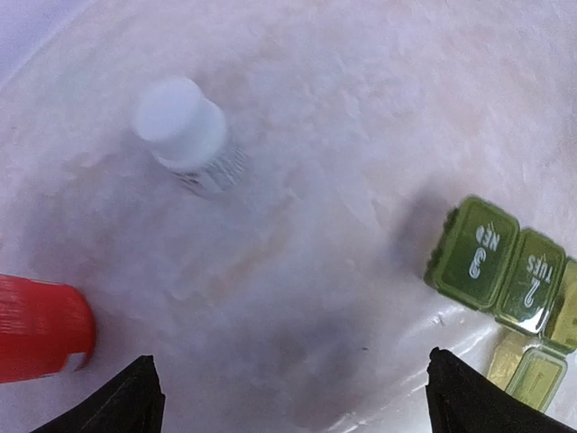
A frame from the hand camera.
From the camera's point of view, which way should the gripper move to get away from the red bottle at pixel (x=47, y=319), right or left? right
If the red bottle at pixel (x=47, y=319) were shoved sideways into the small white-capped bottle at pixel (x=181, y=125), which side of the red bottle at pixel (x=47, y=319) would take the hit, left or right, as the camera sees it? right
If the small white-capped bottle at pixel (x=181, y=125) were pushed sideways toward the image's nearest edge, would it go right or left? left
